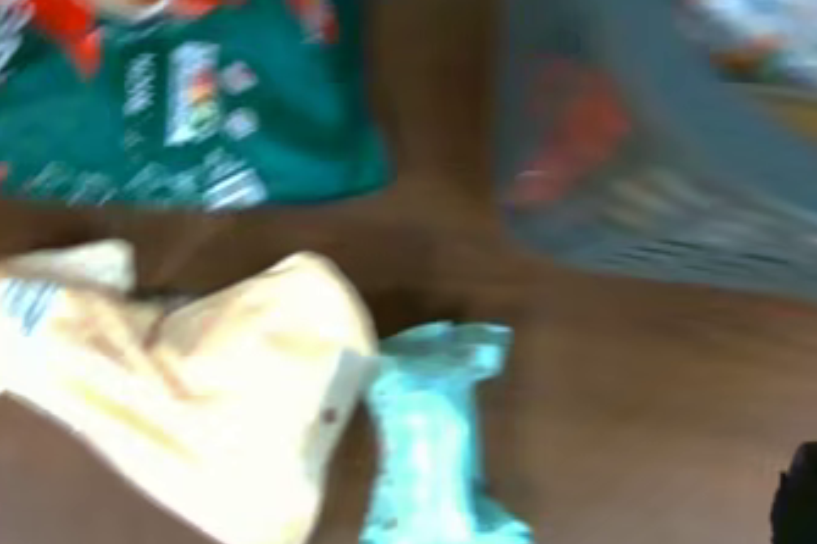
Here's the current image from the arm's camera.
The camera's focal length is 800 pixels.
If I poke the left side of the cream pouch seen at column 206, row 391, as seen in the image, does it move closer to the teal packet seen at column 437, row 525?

yes

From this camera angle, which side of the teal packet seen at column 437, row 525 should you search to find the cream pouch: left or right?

left

